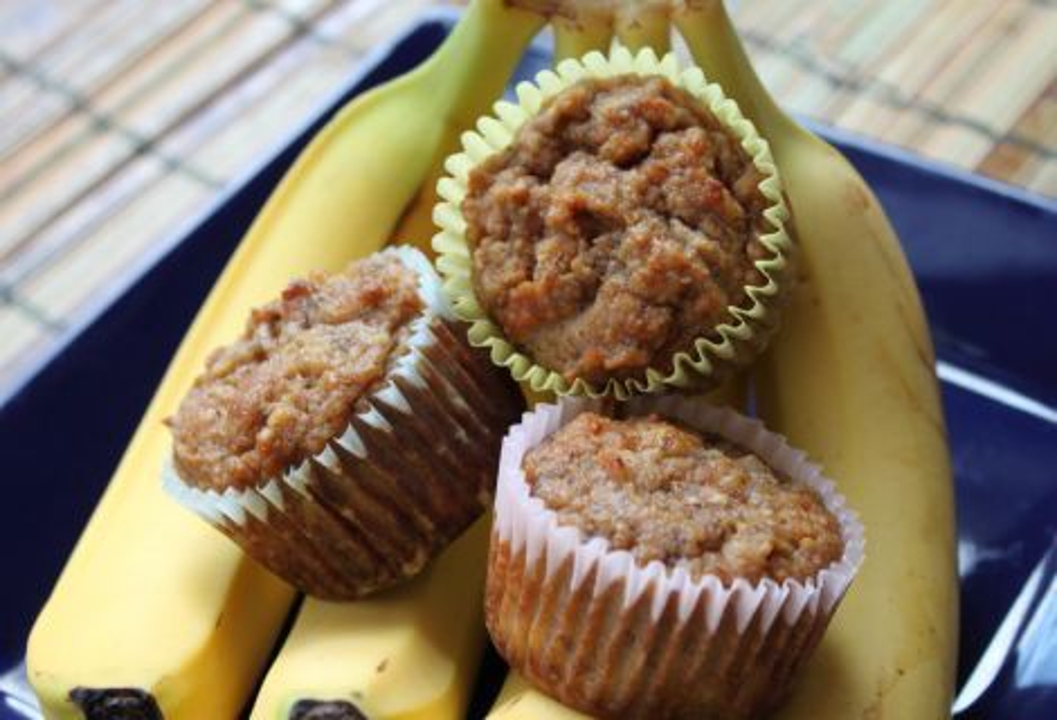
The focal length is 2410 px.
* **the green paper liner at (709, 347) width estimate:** 6.9 centimetres
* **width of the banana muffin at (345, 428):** 5.9 centimetres
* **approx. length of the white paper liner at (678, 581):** 6.6 centimetres
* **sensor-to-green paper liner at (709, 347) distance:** 45.6 centimetres
